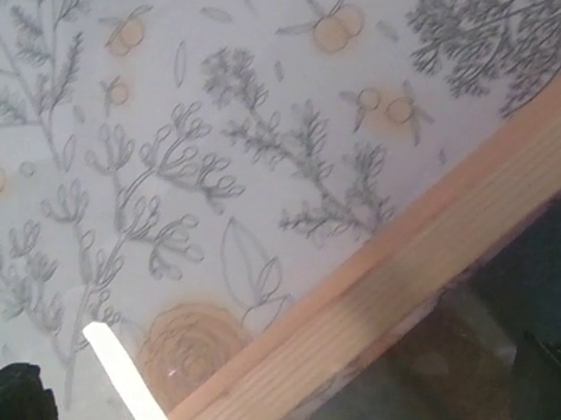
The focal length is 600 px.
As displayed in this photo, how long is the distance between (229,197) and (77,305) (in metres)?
0.062

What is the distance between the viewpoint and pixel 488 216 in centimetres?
13.7

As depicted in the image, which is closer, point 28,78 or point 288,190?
point 288,190

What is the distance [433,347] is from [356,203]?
0.042 meters

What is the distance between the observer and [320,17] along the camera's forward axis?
0.170m

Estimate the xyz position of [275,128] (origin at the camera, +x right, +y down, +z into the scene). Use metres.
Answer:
(-0.001, -0.024, 0.172)

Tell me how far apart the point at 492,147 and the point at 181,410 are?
0.374 feet

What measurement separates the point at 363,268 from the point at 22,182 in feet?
0.386

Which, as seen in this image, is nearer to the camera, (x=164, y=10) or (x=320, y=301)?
(x=320, y=301)

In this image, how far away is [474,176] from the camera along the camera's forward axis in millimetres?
144

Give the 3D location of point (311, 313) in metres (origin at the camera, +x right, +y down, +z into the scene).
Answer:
(0.008, 0.028, 0.164)

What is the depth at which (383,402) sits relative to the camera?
15.5 cm

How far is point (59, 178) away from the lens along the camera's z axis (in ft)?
0.636

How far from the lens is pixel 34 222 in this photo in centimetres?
19.6

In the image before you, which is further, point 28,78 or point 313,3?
point 28,78

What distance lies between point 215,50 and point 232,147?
3.1 centimetres

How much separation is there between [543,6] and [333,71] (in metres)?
0.057

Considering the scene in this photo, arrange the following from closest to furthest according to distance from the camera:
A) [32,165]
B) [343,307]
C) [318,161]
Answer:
[343,307]
[318,161]
[32,165]

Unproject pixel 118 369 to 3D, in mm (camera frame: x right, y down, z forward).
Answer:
(-49, 49, 183)

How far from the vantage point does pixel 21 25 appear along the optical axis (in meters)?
0.203

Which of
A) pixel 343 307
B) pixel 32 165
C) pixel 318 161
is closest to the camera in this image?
pixel 343 307

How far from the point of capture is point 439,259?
13.9 cm

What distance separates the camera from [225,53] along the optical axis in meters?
0.178
